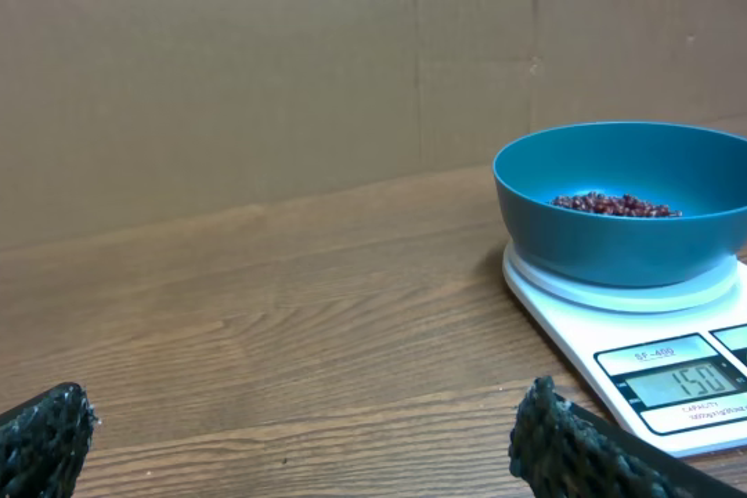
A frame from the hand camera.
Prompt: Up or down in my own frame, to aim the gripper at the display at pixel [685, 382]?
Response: In the gripper frame, pointing straight at the display at pixel [685, 382] requires the gripper to move down.

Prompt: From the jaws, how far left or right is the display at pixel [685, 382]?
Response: 21.2 centimeters to the right to line up with the display at pixel [685, 382].

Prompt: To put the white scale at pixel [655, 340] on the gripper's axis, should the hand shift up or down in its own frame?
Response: In gripper coordinates, the vertical direction toward the white scale at pixel [655, 340] is down.

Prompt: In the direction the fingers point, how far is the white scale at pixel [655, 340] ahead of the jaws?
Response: 15.0 centimeters from the fingertips.

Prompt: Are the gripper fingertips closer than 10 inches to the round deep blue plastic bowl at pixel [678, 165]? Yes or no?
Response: no

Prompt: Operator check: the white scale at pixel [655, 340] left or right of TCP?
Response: Right for the white scale at pixel [655, 340].

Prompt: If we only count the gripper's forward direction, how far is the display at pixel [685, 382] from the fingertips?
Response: 12.2 centimeters along the approach axis.

